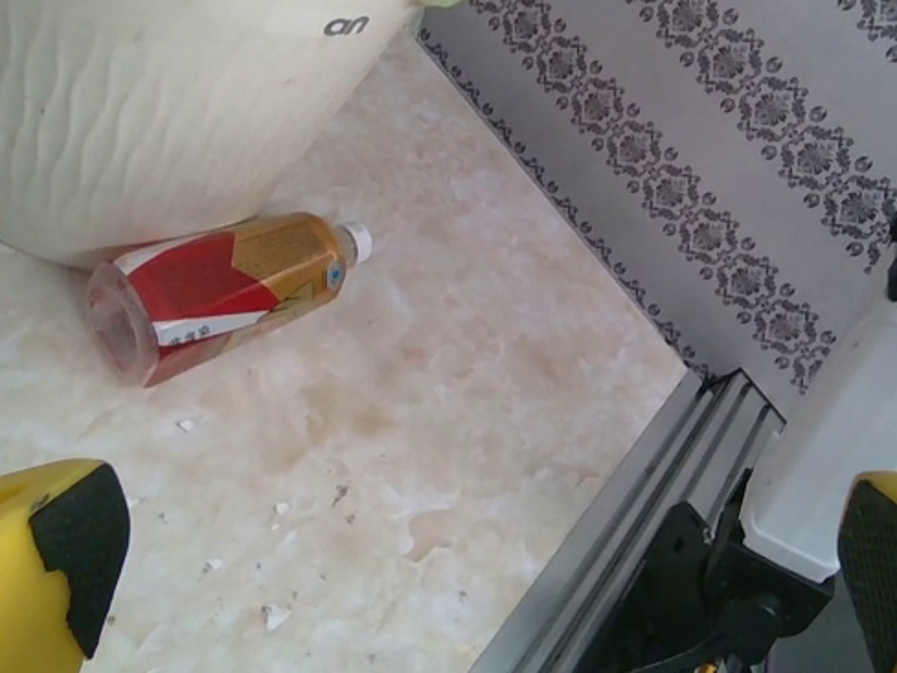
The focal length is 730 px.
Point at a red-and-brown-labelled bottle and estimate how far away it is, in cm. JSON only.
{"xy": [171, 304], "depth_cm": 37.9}
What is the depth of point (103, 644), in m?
0.336
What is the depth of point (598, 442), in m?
0.595
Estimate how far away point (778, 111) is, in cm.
67.0
